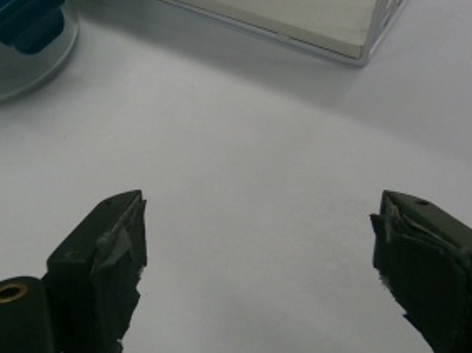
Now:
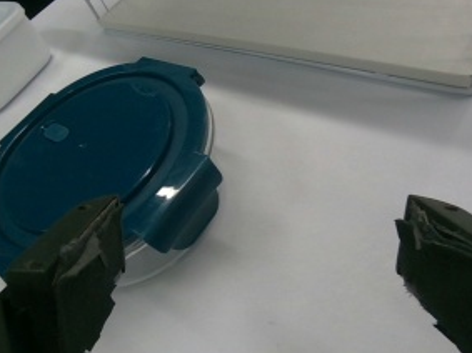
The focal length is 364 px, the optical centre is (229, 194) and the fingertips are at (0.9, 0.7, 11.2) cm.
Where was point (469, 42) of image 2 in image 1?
[363, 15]
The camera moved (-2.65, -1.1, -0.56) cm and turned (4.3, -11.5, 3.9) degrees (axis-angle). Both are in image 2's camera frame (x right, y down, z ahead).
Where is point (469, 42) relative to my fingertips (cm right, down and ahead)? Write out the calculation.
In image 1: (363, 15)
Lens distortion: small
Without the rotation = (363, 15) rotated by (-4.3, 11.5, -3.9) degrees = (434, 21)
Parallax in x = 434 − 469 = -35 px
Pixels from centre = 434 − 229 = 205 px
Depth = (focal length × move right − pixels from centre × move ahead) / parallax = (364 × (-2.65) − 205 × (-0.56)) / (-35) = (-964.6 − (-114.8)) / (-35) = -849.8 / (-35) = 24.3 cm
Right of the camera ≈ 16.2 cm
Down from the camera ≈ -10.3 cm
Offset = (right, down, depth) − fingertips = (16.2, -10.3, 24.3) − (0.9, 0.7, 11.2) = (15.3, -11.0, 13.1) cm
Between the fingers? no
